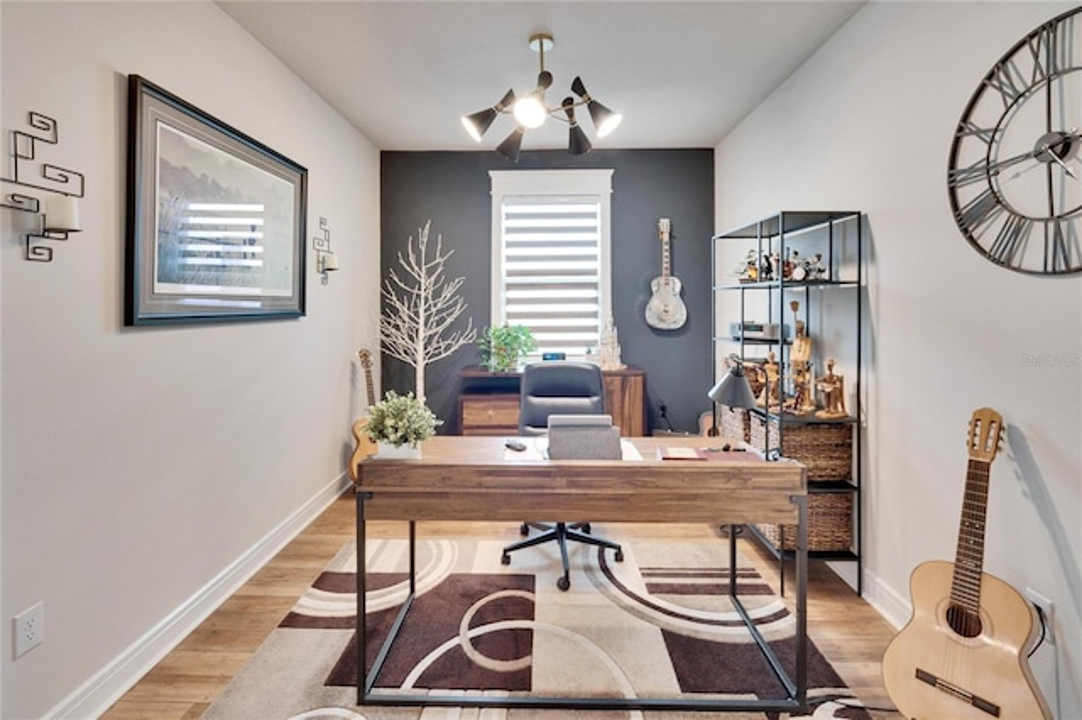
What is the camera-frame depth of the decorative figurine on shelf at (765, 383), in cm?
313.5
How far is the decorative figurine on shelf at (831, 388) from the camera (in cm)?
275.4
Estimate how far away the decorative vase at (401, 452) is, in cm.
202.7
